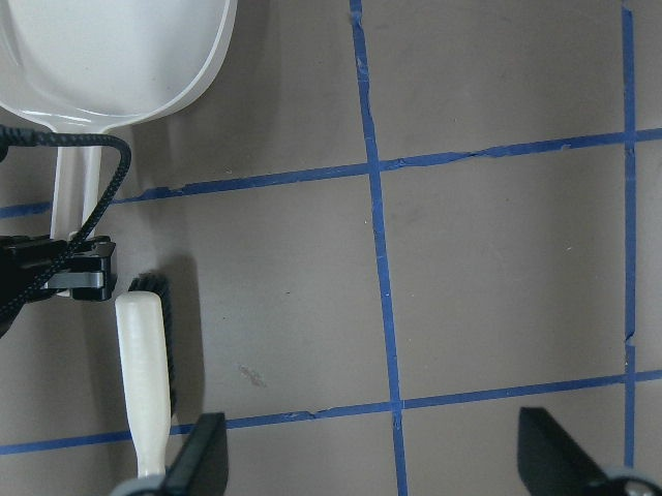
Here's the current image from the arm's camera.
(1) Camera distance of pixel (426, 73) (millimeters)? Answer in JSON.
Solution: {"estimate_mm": 428}
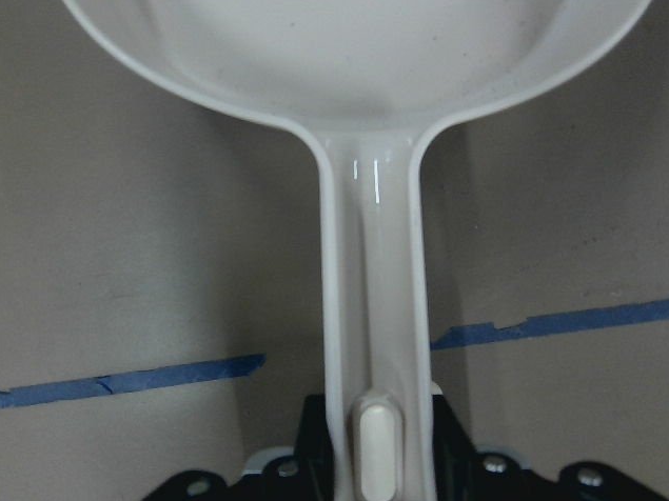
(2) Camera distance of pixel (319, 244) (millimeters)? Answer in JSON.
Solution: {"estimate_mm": 230}
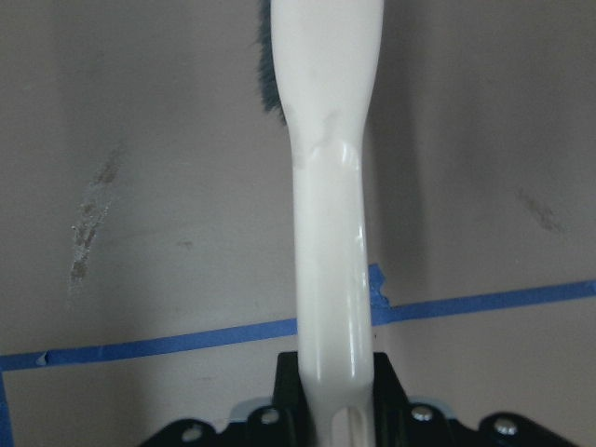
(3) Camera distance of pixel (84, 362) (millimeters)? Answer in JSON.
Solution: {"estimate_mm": 266}
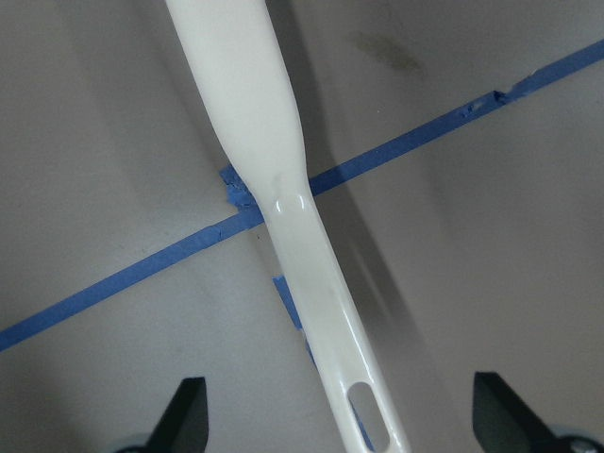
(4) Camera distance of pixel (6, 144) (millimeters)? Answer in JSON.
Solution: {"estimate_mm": 227}
